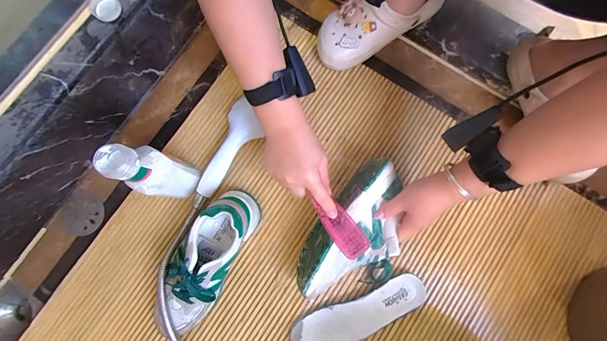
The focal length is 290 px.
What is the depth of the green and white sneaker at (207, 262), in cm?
45.3
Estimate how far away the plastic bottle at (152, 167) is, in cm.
42.6
